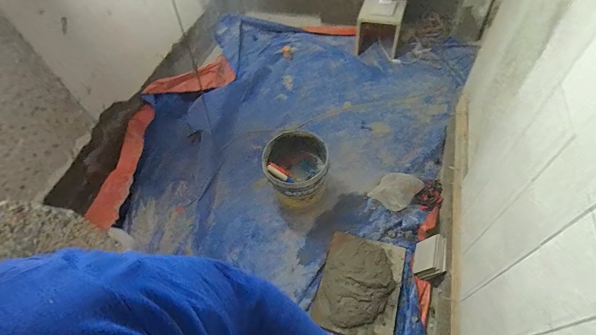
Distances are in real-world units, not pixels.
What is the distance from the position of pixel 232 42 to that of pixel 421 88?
152.8 centimetres

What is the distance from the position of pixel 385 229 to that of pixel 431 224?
0.213m

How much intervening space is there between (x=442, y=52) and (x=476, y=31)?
24.4 cm

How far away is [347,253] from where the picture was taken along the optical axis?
144.8cm

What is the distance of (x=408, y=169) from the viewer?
175.0 cm

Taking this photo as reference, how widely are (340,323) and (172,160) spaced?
131.6 centimetres

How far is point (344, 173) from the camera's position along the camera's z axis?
178.4cm

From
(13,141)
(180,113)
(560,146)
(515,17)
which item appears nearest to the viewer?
(560,146)

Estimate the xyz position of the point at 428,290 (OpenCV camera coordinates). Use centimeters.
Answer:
(56.8, 53.7, 136.0)

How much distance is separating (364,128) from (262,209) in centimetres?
82.8

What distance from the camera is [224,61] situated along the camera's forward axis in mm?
2234

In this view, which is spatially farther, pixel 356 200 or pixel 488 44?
pixel 356 200

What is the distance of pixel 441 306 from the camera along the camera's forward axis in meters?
1.297

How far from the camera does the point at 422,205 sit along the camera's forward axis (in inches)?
62.01

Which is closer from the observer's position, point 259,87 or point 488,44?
point 488,44

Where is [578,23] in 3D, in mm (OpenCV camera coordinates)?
(566, -290, 630)

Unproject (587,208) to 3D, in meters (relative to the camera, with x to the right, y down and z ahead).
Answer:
(0.452, 0.064, 0.487)

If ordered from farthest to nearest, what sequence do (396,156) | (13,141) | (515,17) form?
(396,156) → (13,141) → (515,17)

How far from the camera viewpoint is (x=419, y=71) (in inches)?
90.49

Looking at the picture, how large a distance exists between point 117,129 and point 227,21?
4.556ft

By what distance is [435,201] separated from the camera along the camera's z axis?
1583 mm

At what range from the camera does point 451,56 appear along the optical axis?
227.0cm
